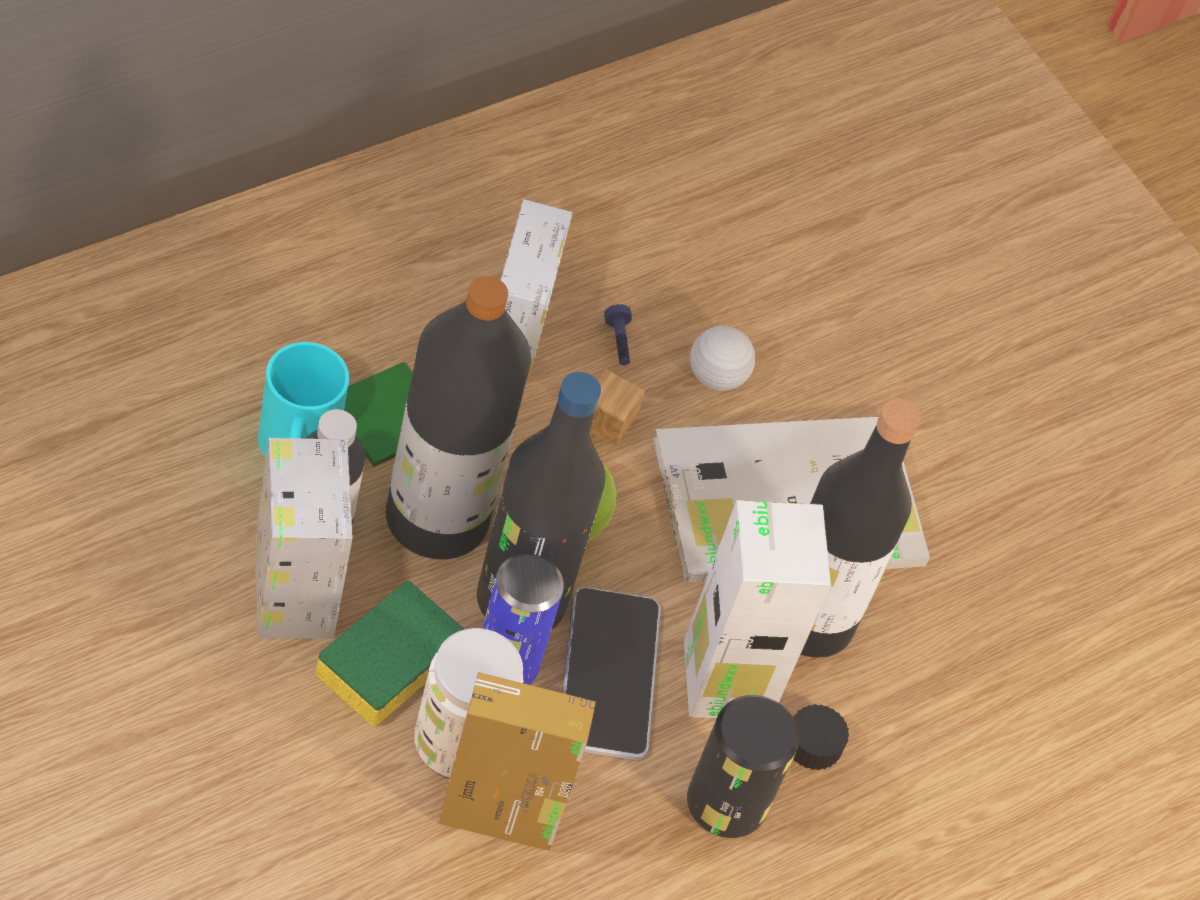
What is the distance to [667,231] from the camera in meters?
2.692

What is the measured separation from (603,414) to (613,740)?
301mm

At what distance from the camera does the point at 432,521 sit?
2.409 metres

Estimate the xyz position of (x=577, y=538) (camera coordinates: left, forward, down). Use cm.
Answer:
(1.8, 231.8, 6.9)

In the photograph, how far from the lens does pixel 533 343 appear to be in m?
2.546

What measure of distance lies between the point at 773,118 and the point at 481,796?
32.12 inches

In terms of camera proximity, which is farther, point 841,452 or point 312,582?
point 841,452

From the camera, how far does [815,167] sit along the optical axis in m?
2.765

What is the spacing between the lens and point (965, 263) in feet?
8.957

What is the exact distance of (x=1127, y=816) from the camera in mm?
2428

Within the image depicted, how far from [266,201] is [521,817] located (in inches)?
25.81

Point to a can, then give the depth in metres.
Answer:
(525,607), 2.288 metres

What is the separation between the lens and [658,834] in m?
2.347

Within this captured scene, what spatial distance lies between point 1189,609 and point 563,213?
0.637 meters

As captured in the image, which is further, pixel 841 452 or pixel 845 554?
pixel 841 452

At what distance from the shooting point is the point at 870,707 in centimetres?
244.5

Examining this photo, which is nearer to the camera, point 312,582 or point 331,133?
point 312,582

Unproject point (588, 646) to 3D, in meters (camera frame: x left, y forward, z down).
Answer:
(0.009, 2.423, 0.160)
